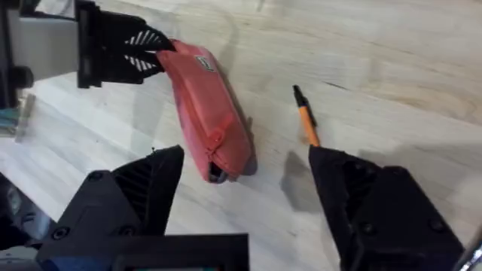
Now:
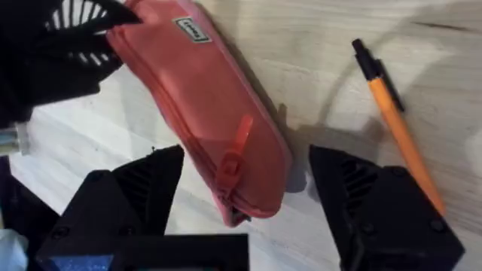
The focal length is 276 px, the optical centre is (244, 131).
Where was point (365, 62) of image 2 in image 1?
[298, 97]
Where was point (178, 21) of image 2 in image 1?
[197, 57]
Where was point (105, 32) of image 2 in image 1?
[154, 52]
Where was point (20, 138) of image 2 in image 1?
[20, 126]
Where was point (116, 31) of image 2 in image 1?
[163, 52]
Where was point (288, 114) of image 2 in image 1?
[252, 123]
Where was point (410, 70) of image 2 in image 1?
[320, 105]
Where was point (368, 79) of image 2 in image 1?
[299, 106]
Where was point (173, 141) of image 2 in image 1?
[168, 137]
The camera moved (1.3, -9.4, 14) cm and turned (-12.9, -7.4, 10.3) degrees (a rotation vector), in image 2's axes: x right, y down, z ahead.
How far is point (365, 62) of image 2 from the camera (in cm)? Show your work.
Same point in image 1: (298, 97)
Lens distortion: small
Without the rotation = (298, 97) rotated by (12.9, 7.4, -10.3) degrees = (327, 15)
Parallax in y = 15 − 62 = -47 px
Pixels from centre = 15 − 131 = -116 px
Depth = (focal length × move down − pixels from centre × move ahead) ÷ parallax = (276 × (-9.4) − (-116) × 14) ÷ (-47) = (-2594.4 − (-1624)) ÷ (-47) = -970.4 ÷ (-47) = 20.6 cm
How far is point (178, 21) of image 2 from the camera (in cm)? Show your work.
Same point in image 1: (197, 57)
Lens distortion: small
Without the rotation = (197, 57) rotated by (12.9, 7.4, -10.3) degrees = (211, -5)
Parallax in x = 211 − 178 = 33 px
Pixels from centre = 211 − 244 = -33 px
Depth = (focal length × move right − pixels from centre × move ahead) ÷ parallax = (276 × 1.3 − (-33) × 14) ÷ 33 = (358.8 − (-462)) ÷ 33 = 820.8 ÷ 33 = 24.9 cm
